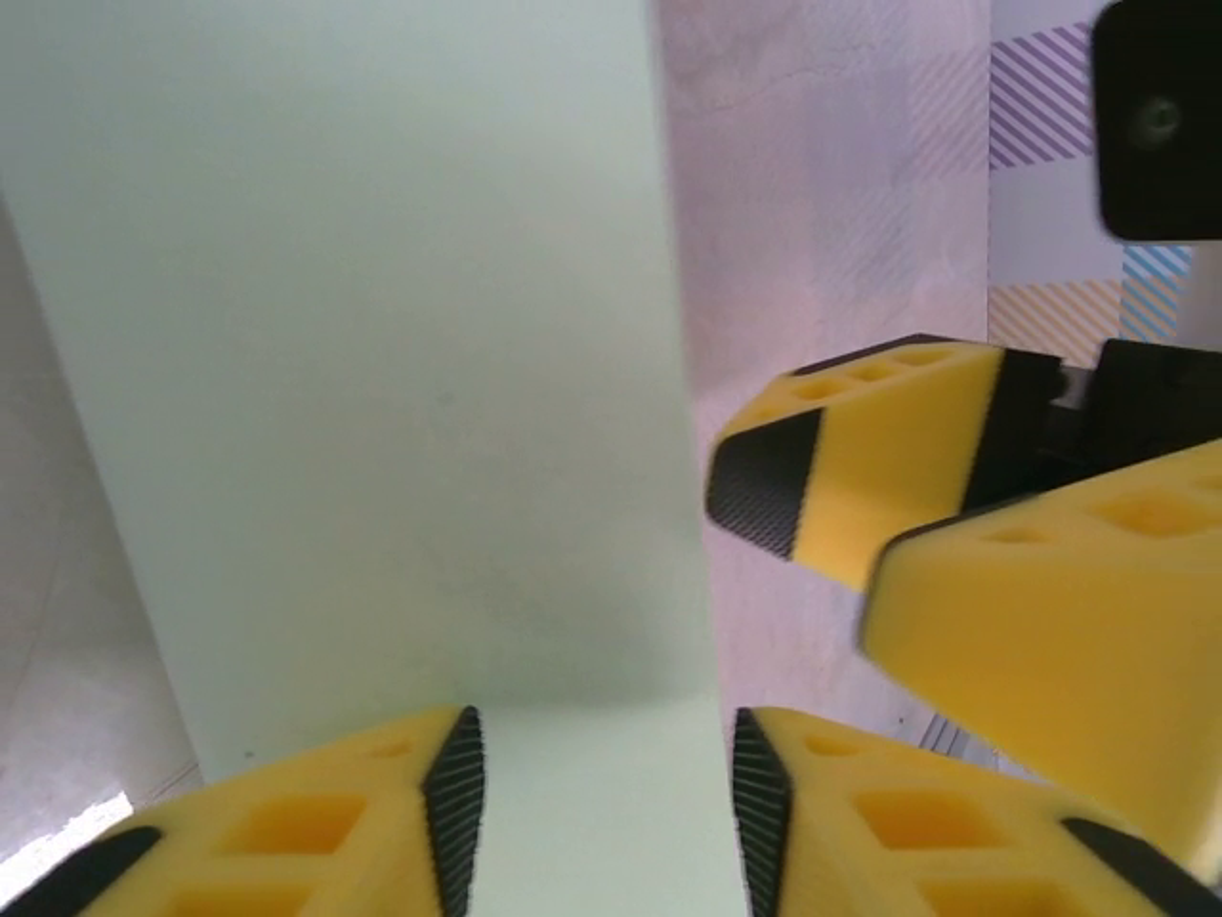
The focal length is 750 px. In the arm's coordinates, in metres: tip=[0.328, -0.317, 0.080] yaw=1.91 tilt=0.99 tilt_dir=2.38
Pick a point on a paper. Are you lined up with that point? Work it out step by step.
Paper: at (384, 383)
Where the gripper would land if it went straight down: (475, 704)
Offset right in the picture: about -0.011 m
Offset up in the picture: about 0.045 m
Picture right, in the arm's axes = (cos(yaw), sin(yaw)) = (cos(1.91), sin(1.91)) = (-0.333, 0.943)
Picture up, in the arm's axes = (-sin(yaw), cos(yaw)) = (-0.943, -0.333)
Move = offset right * picture right + offset up * picture up = -0.011 * (-0.333, 0.943) + 0.045 * (-0.943, -0.333) = (-0.039, -0.025) m
New position = tip + move = (0.328, -0.317) + (-0.039, -0.025) = (0.289, -0.342) m
Length of the move = sqrt((-0.039)^2 + (-0.025)^2) = 0.046 m
Lined up (within 0.02 m)? 0.046 >= 0.02, so no
